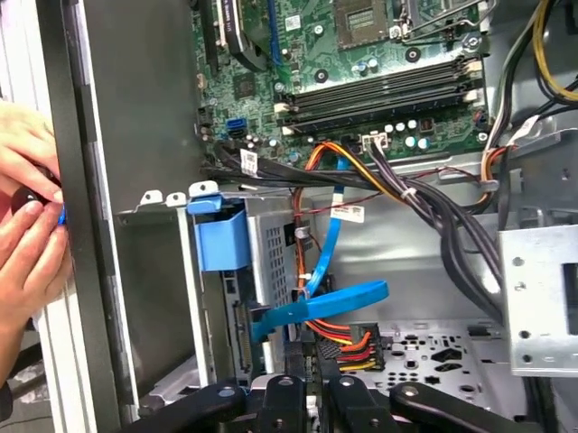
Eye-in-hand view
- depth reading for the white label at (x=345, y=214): 0.264 m
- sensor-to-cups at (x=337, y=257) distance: no cups in this image
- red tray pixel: not in view
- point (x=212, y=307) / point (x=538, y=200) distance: 0.186 m
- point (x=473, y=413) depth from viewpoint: 0.096 m
